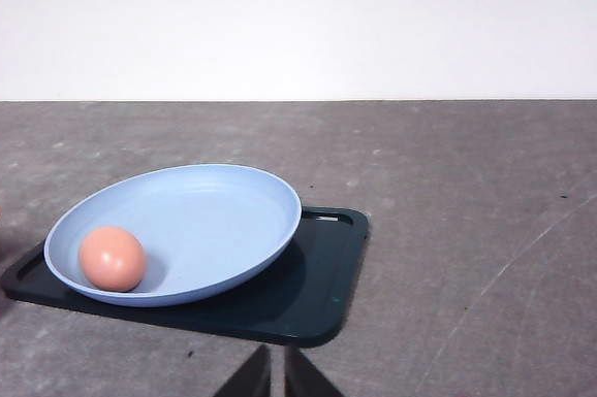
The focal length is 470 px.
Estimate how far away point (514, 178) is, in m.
0.454
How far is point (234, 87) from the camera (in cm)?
74.7
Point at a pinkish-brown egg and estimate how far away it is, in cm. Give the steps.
Location: (112, 255)
Edges: (79, 258), (146, 258)
Span in pixels = 146 - 79 = 67 px
Real span ≈ 4.5 cm
Distance from the camera = focal length * real span / span in pixels = 470 * 4.5 / 67 = 31.6 cm
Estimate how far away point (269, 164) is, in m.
0.534
